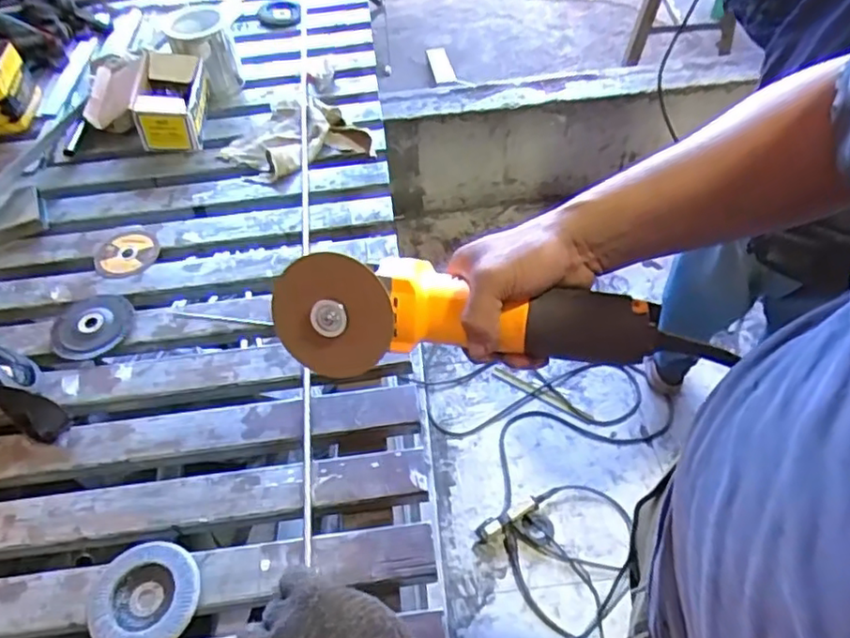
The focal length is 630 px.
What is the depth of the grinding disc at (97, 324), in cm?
74.4
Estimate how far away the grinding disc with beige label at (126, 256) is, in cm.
82.2
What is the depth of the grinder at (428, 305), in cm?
48.2
